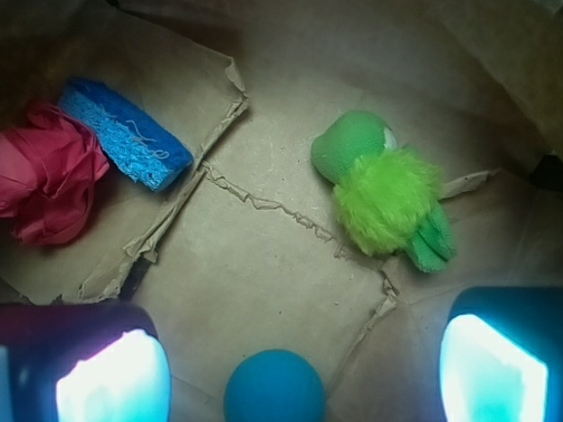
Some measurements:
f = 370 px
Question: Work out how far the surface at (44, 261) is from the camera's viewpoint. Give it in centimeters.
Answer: approximately 17.5 centimeters

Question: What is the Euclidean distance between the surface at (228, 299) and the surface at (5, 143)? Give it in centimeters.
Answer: approximately 11.1 centimeters

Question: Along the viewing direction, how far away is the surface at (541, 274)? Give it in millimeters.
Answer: approximately 157 millimeters

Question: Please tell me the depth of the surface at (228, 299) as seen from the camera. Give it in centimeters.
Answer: approximately 17.5 centimeters

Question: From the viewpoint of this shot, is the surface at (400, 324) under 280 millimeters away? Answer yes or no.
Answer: yes

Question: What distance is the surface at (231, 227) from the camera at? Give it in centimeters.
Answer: approximately 17.9 centimeters

